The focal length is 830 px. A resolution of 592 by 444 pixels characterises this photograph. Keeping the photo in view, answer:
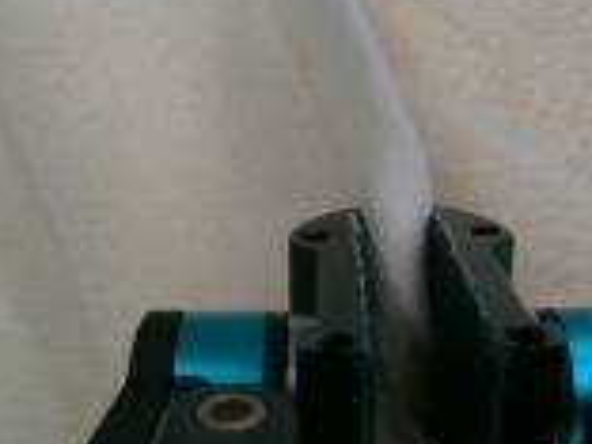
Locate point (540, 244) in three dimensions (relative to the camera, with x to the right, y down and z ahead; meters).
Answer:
(0.048, 0.005, 0.160)

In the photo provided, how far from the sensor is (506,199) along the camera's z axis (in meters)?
0.164

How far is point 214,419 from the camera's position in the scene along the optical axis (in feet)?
0.232

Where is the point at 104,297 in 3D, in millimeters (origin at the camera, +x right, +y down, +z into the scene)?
(-37, 15, 161)

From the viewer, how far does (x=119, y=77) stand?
0.177m

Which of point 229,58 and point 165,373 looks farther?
point 229,58

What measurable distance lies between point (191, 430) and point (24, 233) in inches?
4.59

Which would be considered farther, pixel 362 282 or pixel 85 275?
pixel 85 275

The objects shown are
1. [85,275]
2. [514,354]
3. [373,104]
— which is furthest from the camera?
[85,275]

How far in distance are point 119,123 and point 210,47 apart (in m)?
0.025

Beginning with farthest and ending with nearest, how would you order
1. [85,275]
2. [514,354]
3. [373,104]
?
[85,275], [373,104], [514,354]

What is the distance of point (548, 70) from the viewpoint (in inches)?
6.97

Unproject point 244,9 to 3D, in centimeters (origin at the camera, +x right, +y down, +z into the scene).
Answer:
(-1.1, -4.5, 17.7)

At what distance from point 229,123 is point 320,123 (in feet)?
0.060

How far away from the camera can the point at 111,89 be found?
176 mm

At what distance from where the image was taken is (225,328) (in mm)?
86

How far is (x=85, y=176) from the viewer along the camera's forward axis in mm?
172

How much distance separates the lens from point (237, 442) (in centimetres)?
6.6

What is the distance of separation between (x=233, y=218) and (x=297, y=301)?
6.2 centimetres

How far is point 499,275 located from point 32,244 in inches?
4.34

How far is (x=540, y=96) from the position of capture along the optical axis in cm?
17.4

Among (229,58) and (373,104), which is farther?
(229,58)
